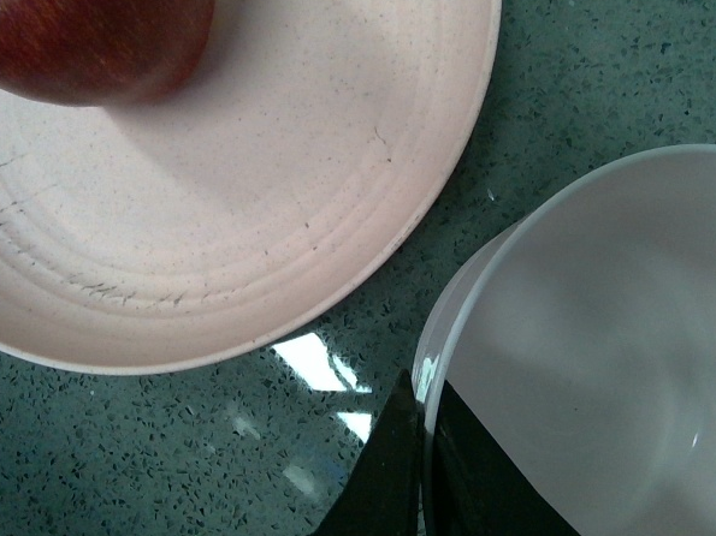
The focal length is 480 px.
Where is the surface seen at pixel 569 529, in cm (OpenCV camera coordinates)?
(2.8, 3.4, 6.1)

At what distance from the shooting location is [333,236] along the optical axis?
162 millimetres

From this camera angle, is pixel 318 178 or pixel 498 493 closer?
pixel 498 493

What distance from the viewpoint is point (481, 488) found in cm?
6.8

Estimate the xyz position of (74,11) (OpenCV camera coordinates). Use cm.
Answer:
(-6.4, -5.8, 10.9)

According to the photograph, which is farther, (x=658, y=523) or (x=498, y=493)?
(x=658, y=523)

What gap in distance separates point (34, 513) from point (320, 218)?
5.93 inches

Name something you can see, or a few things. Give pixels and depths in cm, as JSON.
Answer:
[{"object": "apple", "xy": [90, 29], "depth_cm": 11.3}, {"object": "plate", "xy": [283, 198], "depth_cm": 17.1}, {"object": "bowl", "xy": [607, 341], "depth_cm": 14.7}]

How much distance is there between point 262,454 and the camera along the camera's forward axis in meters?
0.166

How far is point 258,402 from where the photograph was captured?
0.553ft

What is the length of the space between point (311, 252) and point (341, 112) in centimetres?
5.3

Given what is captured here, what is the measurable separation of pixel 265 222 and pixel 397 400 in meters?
0.100

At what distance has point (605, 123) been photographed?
0.162 meters

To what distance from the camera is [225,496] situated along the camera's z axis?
0.167 m

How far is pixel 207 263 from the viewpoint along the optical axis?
168 mm

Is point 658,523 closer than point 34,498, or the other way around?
point 658,523

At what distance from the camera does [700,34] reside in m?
0.161

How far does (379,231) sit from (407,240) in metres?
0.022
